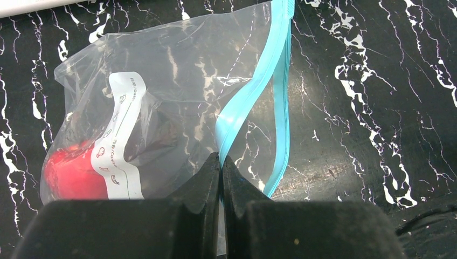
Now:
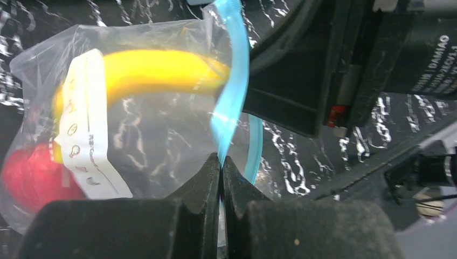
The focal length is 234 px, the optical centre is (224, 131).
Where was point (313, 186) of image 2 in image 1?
[423, 199]
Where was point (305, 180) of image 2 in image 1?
[411, 190]
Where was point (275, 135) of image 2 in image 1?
[373, 132]
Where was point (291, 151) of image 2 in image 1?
[395, 153]
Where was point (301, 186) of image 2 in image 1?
[405, 196]
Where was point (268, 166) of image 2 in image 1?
[361, 169]
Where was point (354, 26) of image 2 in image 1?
out of view
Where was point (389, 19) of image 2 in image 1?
out of view
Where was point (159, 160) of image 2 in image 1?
[237, 154]
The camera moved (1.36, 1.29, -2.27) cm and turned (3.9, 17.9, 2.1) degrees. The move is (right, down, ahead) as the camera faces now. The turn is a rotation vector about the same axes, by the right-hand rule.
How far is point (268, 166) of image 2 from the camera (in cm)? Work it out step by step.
Same point in image 1: (361, 169)
Lens distortion: small
Without the rotation = (361, 169) rotated by (-3.9, -17.9, -2.1) degrees = (278, 177)
Disparity in y = 177 − 166 = 11 px
Pixels from centre = 177 − 131 = 46 px
Depth = (focal length × move down − pixels from centre × move ahead) / disparity = (234 × 1.29 − 46 × (-2.27)) / 11 = (301.86 − (-104.42)) / 11 = 406.28 / 11 = 36.9 cm
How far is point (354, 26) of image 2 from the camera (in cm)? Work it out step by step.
Same point in image 1: out of view, so can't triangulate
Estimated depth ≈ 9.3 cm
